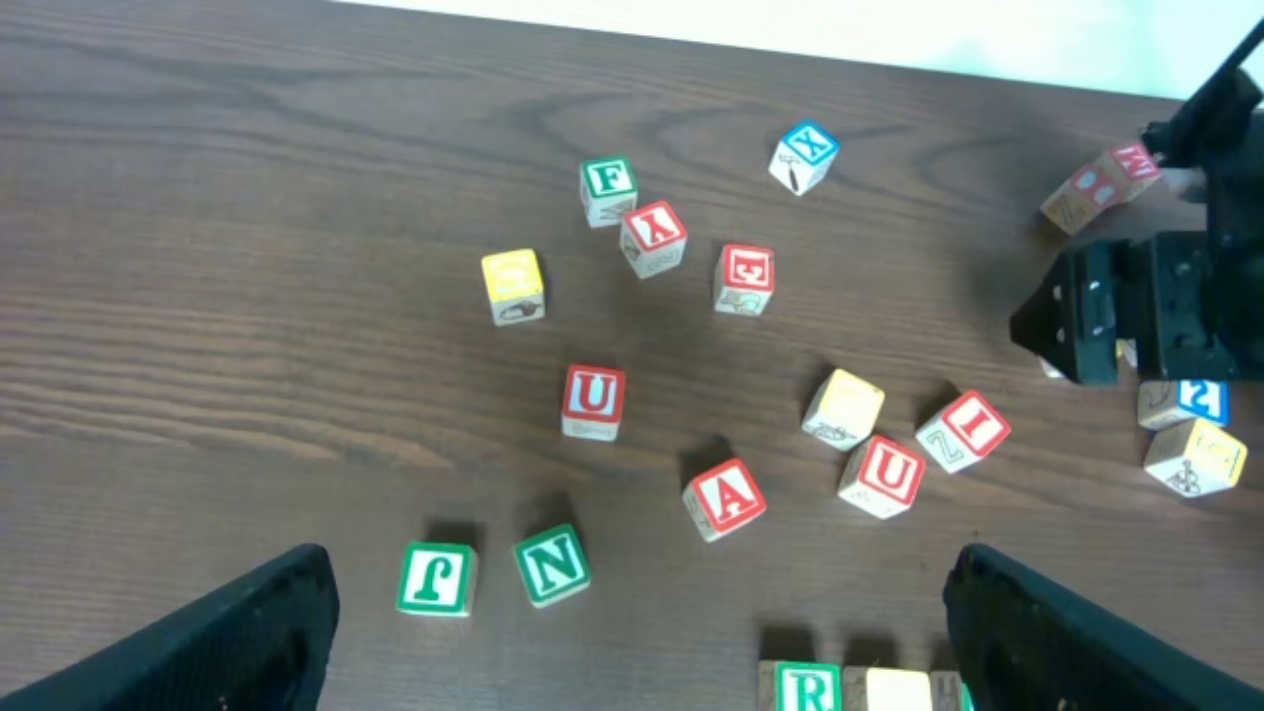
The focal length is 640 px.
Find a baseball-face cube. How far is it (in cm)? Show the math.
Position in the image: (652, 237)
Endpoints: (640, 207), (665, 269)
Apparent size = √((665 - 640)² + (269 - 207)²) = 67 px
Real size ≈ 4.1 cm
Depth = focal length · real size / apparent size = 640 · 4.1 / 67 = 39.2 cm
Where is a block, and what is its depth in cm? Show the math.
Position in the image: (721, 494)
Endpoints: (691, 517), (753, 482)
Apparent size = √((753 - 691)² + (517 - 482)²) = 71 px
Real size ≈ 3.6 cm
Depth = focal length · real size / apparent size = 640 · 3.6 / 71 = 32.5 cm
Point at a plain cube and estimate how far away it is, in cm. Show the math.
Position in the image: (844, 405)
Endpoints: (828, 444), (859, 380)
Apparent size = √((859 - 828)² + (444 - 380)²) = 71 px
Real size ≈ 4.0 cm
Depth = focal length · real size / apparent size = 640 · 4.0 / 71 = 36.1 cm
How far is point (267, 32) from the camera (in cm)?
46.2
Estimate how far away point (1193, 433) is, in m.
0.359
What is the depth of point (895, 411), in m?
0.381
